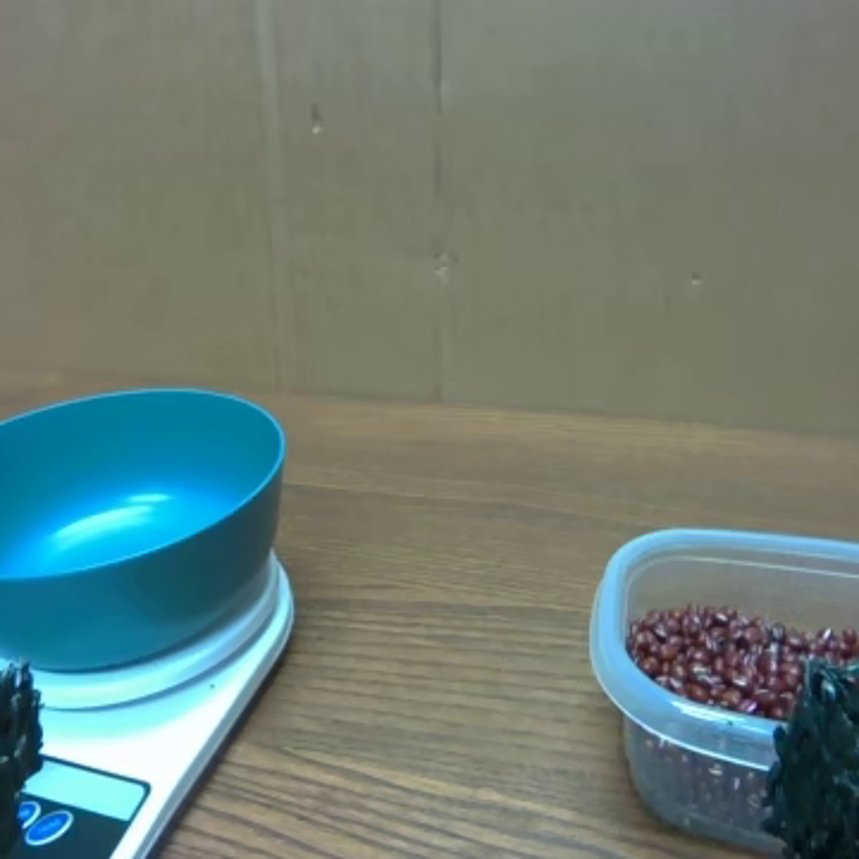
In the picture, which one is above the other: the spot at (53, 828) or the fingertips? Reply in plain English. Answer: The fingertips appear above the spot at (53, 828) in the picture.
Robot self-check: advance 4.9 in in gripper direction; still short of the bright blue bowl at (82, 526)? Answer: Yes.
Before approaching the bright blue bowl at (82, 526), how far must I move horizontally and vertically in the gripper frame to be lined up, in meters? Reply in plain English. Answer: To line the gripper up with the bright blue bowl at (82, 526) in its own frame, it should move 0.177 m to the left and 0.143 m down.
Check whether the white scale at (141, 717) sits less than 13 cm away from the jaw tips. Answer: No.
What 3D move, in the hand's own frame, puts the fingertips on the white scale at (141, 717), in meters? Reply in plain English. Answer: Using the gripper's own axes, the move from the fingertips to the white scale at (141, 717) is 0.113 m to the left, 0.166 m down and 0.162 m forward.
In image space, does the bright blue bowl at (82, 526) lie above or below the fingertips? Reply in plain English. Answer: The bright blue bowl at (82, 526) appears above the fingertips in the image.
